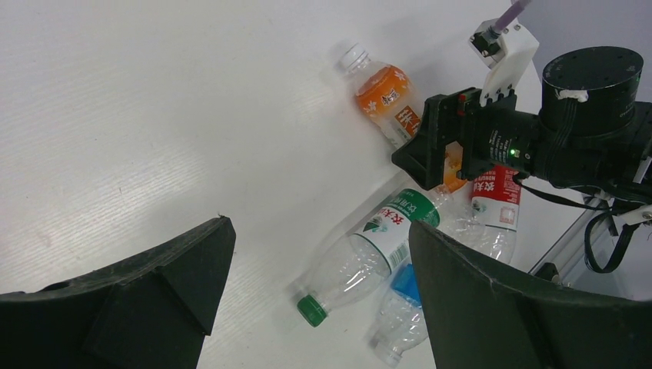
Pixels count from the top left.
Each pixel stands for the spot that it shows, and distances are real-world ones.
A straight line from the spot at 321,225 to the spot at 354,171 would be 8.0 cm long.
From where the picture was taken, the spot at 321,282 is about 39.4 cm away.
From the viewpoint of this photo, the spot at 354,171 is 41.8 cm away.
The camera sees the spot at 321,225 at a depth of 39.7 cm.
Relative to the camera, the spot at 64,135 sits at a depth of 29.2 cm.
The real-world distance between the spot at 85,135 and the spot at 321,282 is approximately 28.1 cm.
